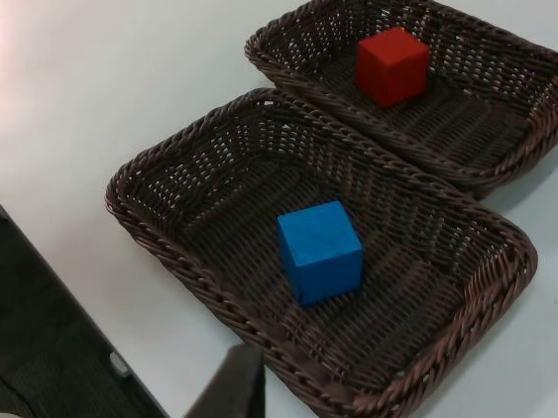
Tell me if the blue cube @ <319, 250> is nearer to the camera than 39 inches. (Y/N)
Y.
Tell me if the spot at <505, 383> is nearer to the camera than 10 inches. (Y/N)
N.
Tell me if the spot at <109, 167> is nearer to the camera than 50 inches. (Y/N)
Y.
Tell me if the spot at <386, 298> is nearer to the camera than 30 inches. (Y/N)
Y.
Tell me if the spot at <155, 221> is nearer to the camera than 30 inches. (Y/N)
Y.
